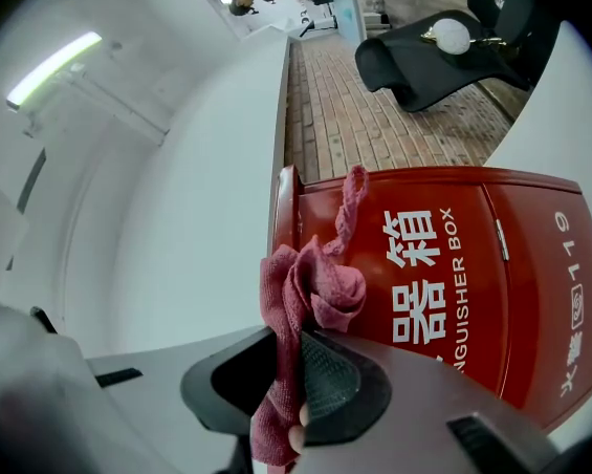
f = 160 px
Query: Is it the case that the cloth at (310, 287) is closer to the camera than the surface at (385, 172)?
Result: yes
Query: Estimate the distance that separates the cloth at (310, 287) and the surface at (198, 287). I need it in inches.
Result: About 21.5 in.
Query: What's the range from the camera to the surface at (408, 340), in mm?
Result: Approximately 87 mm.
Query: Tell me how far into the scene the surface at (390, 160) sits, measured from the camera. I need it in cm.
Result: It's roughly 52.7 cm from the lens.
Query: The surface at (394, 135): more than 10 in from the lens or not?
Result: yes
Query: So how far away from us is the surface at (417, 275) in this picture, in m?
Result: Estimated at 0.099 m.
